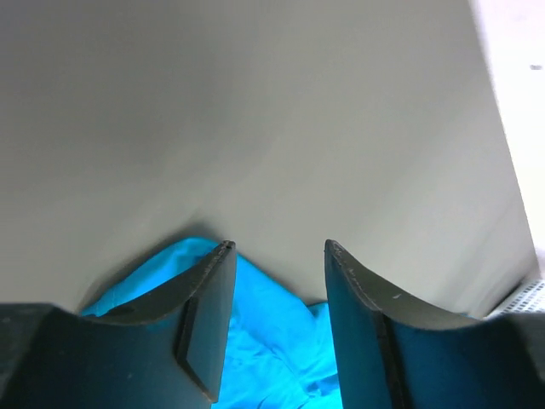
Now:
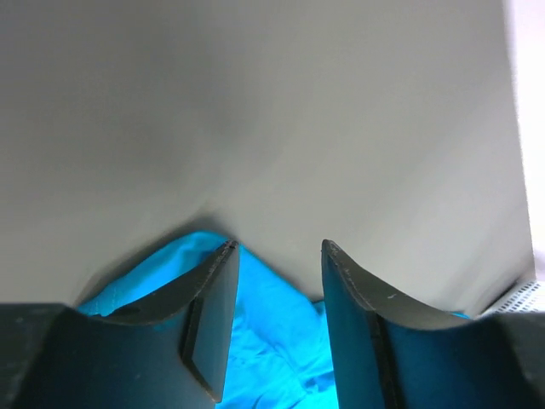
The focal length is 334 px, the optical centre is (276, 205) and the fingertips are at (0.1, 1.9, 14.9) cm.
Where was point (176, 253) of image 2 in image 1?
[170, 258]
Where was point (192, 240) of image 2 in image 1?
[185, 246]
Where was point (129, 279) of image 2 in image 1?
[126, 283]
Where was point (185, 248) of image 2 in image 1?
[178, 253]
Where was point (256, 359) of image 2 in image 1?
[253, 360]
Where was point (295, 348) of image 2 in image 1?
[294, 350]
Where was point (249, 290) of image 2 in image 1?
[243, 292]
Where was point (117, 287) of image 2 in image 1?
[116, 292]
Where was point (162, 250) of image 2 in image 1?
[156, 256]
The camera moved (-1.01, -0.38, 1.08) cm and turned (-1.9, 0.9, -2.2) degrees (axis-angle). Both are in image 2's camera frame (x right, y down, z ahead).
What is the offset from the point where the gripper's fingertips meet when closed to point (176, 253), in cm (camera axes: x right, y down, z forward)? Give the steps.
Same point in image 1: (170, 258)
Lens distortion: small
Without the rotation = (170, 258) rotated by (1.9, -0.9, 2.2) degrees = (163, 243)
Disparity in x = 163 - 176 = -13 px
Pixels from centre = 163 - 276 = -113 px
Depth = (focal length * move right - pixels from centre * move ahead) / disparity = (334 * (-1.01) - (-113) * 1.08) / (-13) = (-337.34 - (-122.04)) / (-13) = -215.3 / (-13) = 16.6 cm
Right of the camera = (x - centre x) * depth / focal length = (176 - 276) * 16.6 / 334 = -5.0 cm
Down from the camera = (y - centre y) * depth / focal length = (253 - 205) * 16.6 / 334 = 2.4 cm
From the fingertips = (right, down, depth) - fingertips = (-5.0, 2.4, 16.6) - (0.1, 1.9, 14.9) = (-5.1, 0.5, 1.7) cm
Between the fingers? no
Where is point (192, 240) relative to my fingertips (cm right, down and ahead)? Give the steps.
Same point in image 1: (185, 246)
Lens distortion: small
Without the rotation = (185, 246) rotated by (1.9, -0.9, 2.2) degrees = (178, 231)
Disparity in x = 178 - 192 = -14 px
Pixels from centre = 178 - 276 = -98 px
Depth = (focal length * move right - pixels from centre * move ahead) / disparity = (334 * (-1.01) - (-98) * 1.08) / (-14) = (-337.34 - (-105.84)) / (-14) = -231.5 / (-14) = 16.5 cm
Right of the camera = (x - centre x) * depth / focal length = (192 - 276) * 16.5 / 334 = -4.1 cm
Down from the camera = (y - centre y) * depth / focal length = (240 - 205) * 16.5 / 334 = 1.7 cm
From the fingertips = (right, down, depth) - fingertips = (-4.1, 1.7, 16.5) - (0.1, 1.9, 14.9) = (-4.2, -0.2, 1.6) cm
Between the fingers? maybe
